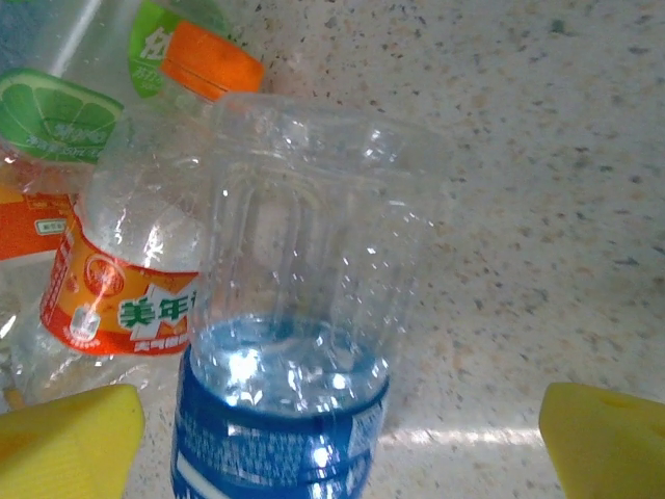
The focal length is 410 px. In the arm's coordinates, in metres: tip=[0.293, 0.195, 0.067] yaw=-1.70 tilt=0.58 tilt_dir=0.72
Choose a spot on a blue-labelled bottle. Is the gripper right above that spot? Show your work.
Blue-labelled bottle: pixel (286, 353)
Going straight down, the gripper lands at: (363, 382)
Gap right in the picture ≈ -0.019 m
Gap up in the picture ≈ 0.008 m
Picture right, in the arm's axes = (cos(yaw), sin(yaw)) = (cos(-1.70), sin(-1.70)) = (-0.129, -0.992)
Picture up, in the arm's axes = (-sin(yaw), cos(yaw)) = (0.992, -0.129)
Move = gap right × picture right + gap up × picture up = -0.019 × (-0.129, -0.992) + 0.008 × (0.992, -0.129) = (0.010, 0.018) m
Goal = tip + move = (0.293, 0.195) + (0.010, 0.018) = (0.303, 0.213) m
Distance to move = √(0.010² + 0.018²) = 0.021 m
Lined up (within 0.02 m)? 0.021 ≥ 0.02, so no
